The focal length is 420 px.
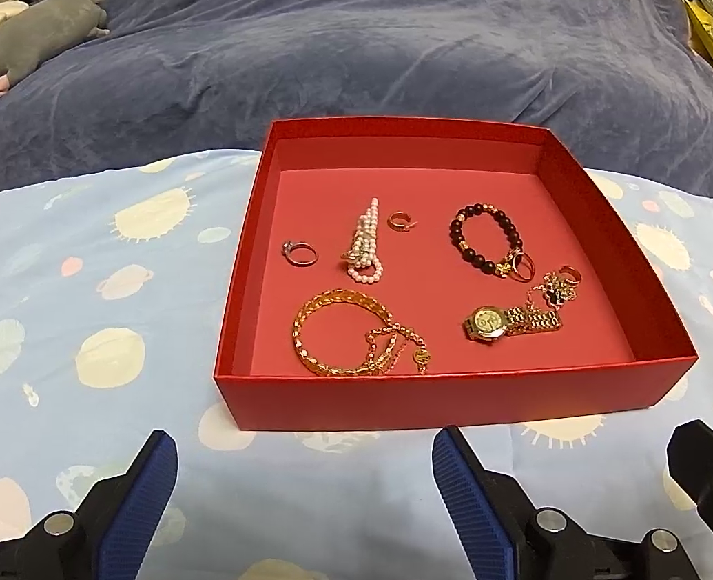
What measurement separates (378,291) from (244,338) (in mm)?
90

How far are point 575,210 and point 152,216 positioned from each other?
333 millimetres

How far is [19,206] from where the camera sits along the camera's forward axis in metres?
0.340

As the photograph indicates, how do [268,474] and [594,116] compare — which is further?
[594,116]

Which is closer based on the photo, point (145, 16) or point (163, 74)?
point (163, 74)

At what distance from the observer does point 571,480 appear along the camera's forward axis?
179mm

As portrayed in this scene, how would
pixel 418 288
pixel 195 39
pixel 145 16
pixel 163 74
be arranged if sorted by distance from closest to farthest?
pixel 418 288, pixel 163 74, pixel 195 39, pixel 145 16

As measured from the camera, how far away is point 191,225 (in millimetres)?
303

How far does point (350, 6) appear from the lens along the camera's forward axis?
0.875 metres

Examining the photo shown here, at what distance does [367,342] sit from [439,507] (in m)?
0.097

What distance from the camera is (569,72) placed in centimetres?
72.1

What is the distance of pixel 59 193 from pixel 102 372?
0.835 ft

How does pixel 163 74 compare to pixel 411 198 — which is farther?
pixel 163 74

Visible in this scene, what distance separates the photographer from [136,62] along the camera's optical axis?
27.37 inches

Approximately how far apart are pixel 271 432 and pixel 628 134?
0.941 metres

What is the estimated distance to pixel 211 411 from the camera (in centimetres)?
20.0

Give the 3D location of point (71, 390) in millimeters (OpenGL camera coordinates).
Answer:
(-162, -56, -201)

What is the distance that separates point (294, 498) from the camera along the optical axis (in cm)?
17.3

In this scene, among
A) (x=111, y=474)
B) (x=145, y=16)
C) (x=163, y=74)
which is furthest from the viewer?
(x=145, y=16)

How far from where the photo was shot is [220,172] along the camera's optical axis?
35.3cm

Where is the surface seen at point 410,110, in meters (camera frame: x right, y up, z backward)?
(0.105, 0.332, -0.742)

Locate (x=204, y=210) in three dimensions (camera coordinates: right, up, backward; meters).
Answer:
(-0.117, 0.064, -0.316)

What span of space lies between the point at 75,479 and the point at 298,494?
0.116 metres
